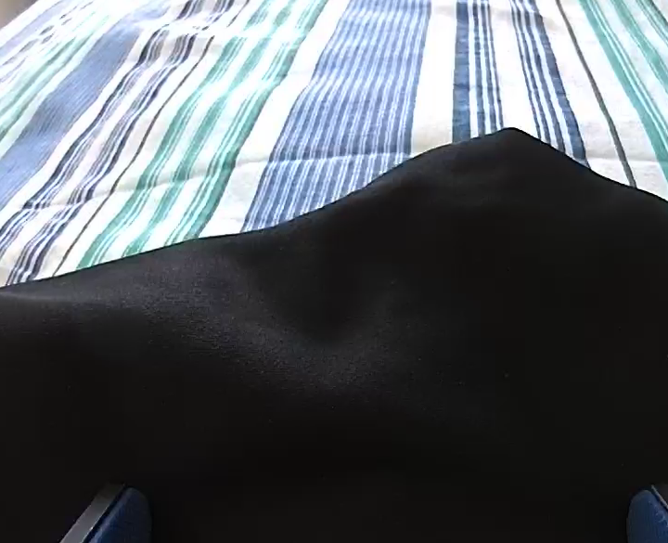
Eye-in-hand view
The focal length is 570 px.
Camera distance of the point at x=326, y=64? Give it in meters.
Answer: 0.269 m
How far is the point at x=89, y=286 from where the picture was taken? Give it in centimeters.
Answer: 12.1 cm
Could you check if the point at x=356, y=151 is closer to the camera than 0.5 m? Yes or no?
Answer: yes
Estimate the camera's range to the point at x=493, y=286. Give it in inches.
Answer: 4.4 in
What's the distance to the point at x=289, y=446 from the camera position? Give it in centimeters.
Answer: 9.8 cm
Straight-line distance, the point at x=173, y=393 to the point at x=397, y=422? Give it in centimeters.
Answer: 4.1 cm
